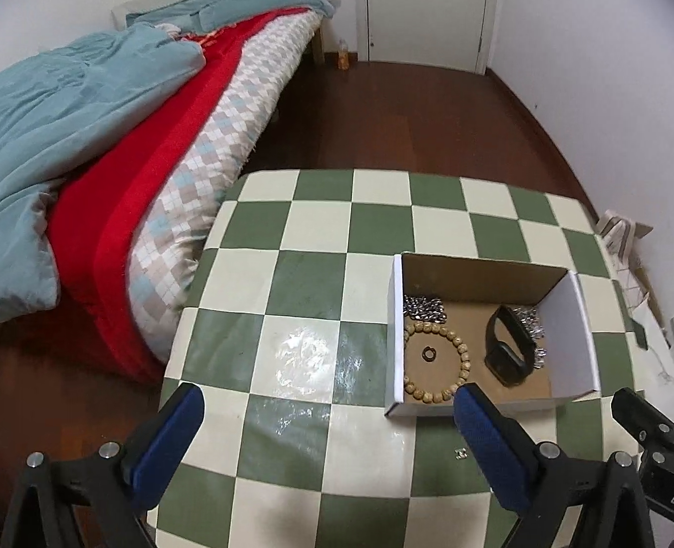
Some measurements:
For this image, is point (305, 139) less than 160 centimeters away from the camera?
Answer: Yep.
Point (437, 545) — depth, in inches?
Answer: Roughly 6.7 inches.
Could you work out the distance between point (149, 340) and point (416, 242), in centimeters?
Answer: My estimate is 36.0 centimeters.
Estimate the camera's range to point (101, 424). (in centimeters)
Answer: Its depth is about 59.7 centimeters.
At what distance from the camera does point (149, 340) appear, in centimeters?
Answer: Depth: 34.5 centimeters.
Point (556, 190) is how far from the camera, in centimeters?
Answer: Approximately 104.5 centimeters.
